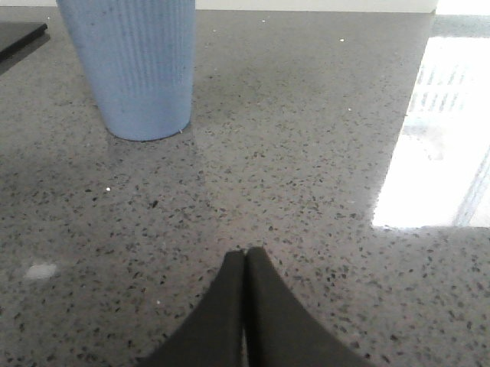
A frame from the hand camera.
Input: tool tip to the light blue ribbed cup located at (133, 43), in tool frame
Measure in inches. Round it.
Output: left 2 inches, then up 3 inches, then forward 4 inches
